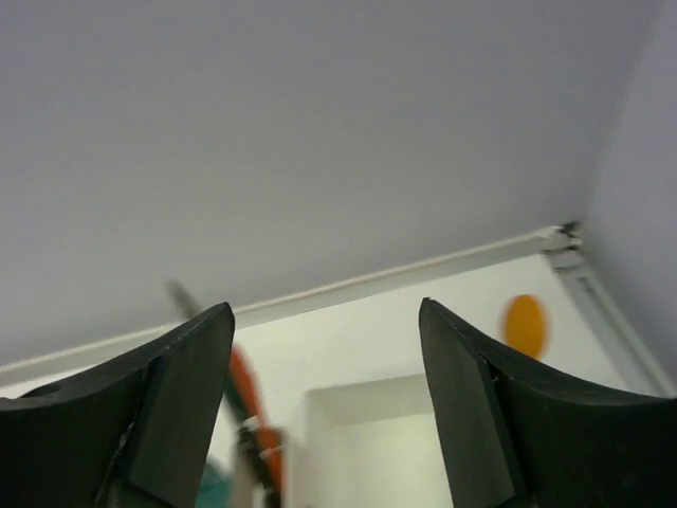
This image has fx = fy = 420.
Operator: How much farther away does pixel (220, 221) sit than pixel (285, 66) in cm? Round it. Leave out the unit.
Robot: 13
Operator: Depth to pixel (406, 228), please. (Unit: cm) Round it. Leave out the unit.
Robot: 49
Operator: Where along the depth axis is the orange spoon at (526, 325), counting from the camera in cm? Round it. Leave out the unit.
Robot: 44
